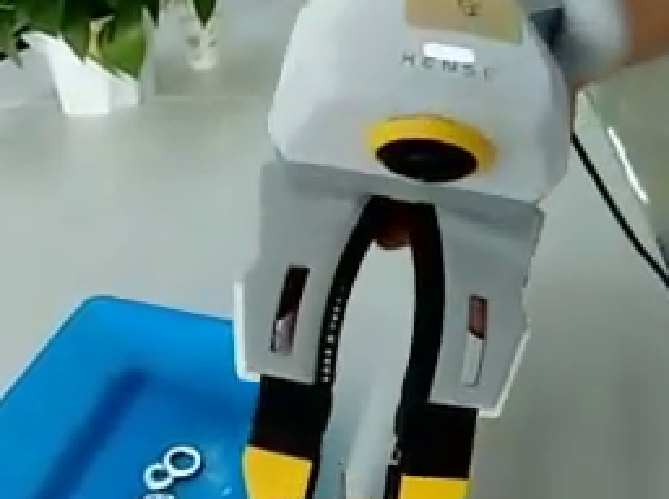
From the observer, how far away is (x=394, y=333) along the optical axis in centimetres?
31.5

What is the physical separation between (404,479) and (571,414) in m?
0.15

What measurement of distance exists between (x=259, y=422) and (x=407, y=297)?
200 millimetres

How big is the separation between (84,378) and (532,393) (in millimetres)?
235

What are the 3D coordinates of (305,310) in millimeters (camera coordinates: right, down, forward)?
(-8, 18, 161)

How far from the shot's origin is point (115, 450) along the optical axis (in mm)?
244

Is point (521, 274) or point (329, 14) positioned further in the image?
point (521, 274)

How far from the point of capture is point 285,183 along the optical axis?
163 mm

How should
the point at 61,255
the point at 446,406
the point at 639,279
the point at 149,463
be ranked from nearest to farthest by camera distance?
1. the point at 446,406
2. the point at 149,463
3. the point at 639,279
4. the point at 61,255

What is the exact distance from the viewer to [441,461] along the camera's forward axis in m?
0.15

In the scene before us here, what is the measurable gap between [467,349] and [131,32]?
1.772 ft

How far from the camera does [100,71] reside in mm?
618

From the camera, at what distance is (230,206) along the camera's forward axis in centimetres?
44.2

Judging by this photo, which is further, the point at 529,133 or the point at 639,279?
the point at 639,279

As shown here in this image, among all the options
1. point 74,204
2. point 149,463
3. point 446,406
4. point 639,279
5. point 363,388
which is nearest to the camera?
point 446,406

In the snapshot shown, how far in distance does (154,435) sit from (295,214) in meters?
0.16

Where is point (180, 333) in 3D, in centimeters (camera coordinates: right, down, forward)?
(-7.4, 4.1, 25.7)

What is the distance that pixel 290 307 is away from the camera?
162 millimetres

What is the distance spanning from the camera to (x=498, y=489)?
22.6 cm

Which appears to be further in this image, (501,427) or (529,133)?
(501,427)

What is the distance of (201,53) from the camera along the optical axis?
2.536ft

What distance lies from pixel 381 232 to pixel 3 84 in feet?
3.24

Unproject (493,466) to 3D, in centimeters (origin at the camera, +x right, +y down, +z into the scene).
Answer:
(7.5, 10.2, 23.7)
